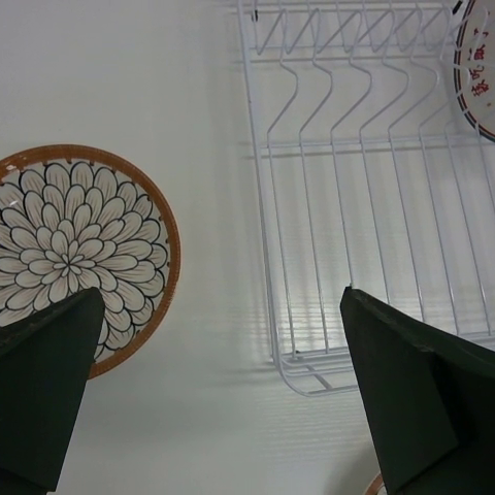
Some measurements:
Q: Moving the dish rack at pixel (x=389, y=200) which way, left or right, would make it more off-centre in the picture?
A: right
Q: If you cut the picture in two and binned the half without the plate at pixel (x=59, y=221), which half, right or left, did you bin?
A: right
